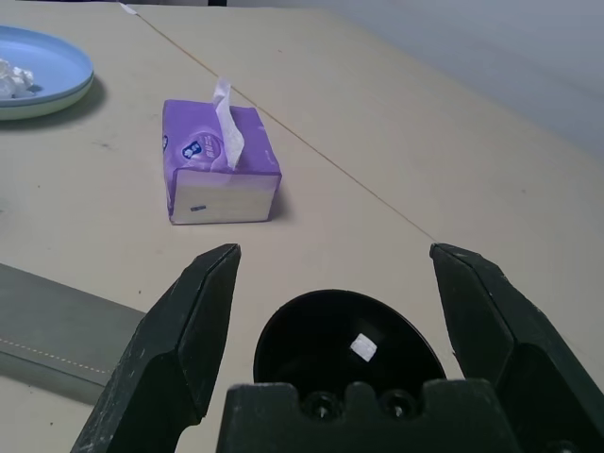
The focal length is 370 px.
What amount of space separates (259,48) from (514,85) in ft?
2.901

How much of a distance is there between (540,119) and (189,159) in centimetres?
122.7

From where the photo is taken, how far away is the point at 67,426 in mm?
204

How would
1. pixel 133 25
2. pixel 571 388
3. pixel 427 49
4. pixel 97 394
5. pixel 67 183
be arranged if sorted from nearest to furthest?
pixel 571 388 < pixel 97 394 < pixel 67 183 < pixel 133 25 < pixel 427 49

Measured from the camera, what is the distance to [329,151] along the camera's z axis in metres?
0.510

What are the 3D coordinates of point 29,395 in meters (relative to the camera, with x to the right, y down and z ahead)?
(-0.152, 0.098, 0.209)

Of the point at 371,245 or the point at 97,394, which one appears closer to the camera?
the point at 97,394

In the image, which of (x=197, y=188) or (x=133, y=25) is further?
(x=133, y=25)

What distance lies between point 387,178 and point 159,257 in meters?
0.314

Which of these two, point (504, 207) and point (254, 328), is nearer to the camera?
point (254, 328)

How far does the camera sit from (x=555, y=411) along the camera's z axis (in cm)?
7.0

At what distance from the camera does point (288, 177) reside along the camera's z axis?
43.9 centimetres

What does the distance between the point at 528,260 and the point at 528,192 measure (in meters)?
0.188

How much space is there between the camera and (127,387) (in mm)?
69

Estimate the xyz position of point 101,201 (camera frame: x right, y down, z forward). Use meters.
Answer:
(-0.177, -0.020, 0.333)

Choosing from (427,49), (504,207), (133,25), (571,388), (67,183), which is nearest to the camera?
(571,388)

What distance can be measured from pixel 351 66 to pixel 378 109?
207 millimetres

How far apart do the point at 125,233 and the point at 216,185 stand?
0.283 feet

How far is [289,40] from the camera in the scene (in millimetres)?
843

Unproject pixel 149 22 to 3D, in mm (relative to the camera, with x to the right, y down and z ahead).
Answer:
(-278, -375, 691)

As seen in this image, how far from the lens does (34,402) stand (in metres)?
0.208

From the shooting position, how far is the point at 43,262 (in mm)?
272

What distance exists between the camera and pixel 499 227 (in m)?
0.486
